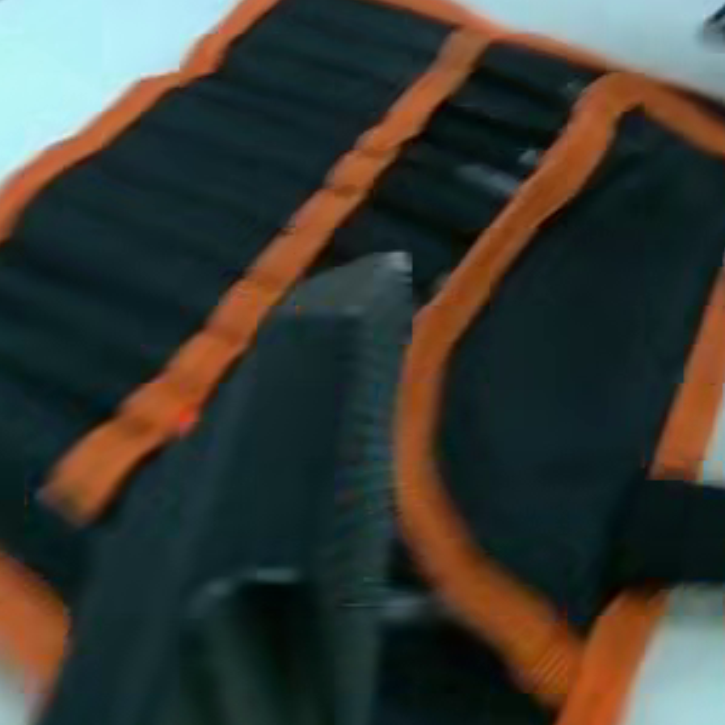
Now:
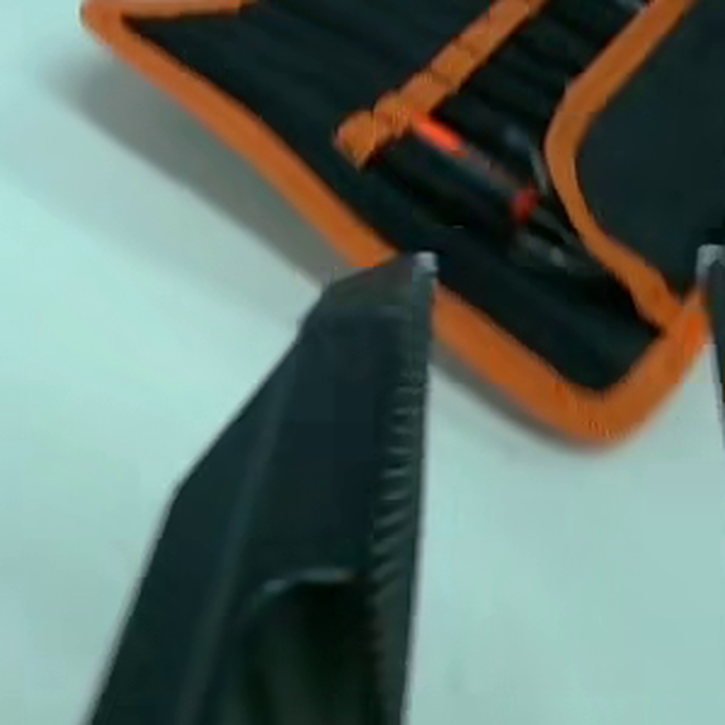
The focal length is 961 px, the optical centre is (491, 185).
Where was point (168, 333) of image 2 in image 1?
out of view
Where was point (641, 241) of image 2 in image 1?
[521, 555]
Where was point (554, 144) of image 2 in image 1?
[386, 419]
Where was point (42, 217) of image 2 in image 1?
out of view
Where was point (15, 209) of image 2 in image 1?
out of view
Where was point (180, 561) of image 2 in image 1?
on the gripper
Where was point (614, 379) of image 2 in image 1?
out of view
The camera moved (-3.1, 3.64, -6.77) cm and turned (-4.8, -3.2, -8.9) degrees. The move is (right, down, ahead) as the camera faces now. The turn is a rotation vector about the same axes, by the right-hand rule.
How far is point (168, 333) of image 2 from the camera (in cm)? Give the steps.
In image 1: out of view, so can't triangulate
Estimated depth: about 21.0 cm
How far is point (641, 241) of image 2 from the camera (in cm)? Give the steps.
In image 1: (521, 555)
Lens distortion: small
With the camera's turn undone = (521, 555) rotated by (4.8, 3.2, 8.9) degrees = (523, 470)
Parallax in y = 470 - 241 = 229 px
Pixels from centre = 470 - 185 = 285 px
Depth = (focal length * move down - pixels from centre * move ahead) / parallax = (961 * 3.64 - 285 * (-6.77)) / 229 = (3498.04 - (-1929.45)) / 229 = 5427.49 / 229 = 23.7 cm
